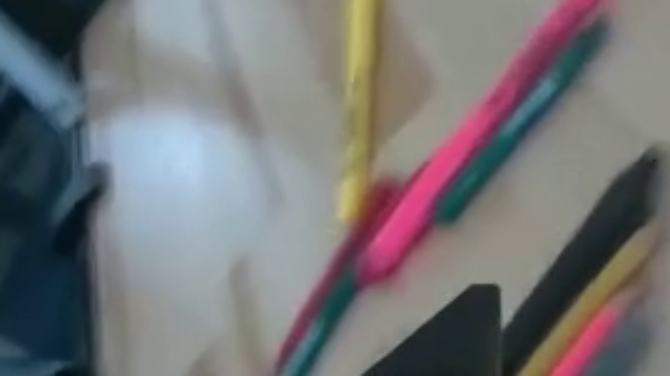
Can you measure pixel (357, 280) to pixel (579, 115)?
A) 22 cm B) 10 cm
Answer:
B
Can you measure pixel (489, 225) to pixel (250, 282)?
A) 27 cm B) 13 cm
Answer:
B
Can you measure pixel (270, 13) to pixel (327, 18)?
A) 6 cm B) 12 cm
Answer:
A
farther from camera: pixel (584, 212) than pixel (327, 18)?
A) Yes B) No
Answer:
B
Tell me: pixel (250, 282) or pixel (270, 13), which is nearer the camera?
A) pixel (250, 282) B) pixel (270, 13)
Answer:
A
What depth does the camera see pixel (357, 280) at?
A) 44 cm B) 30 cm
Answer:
B
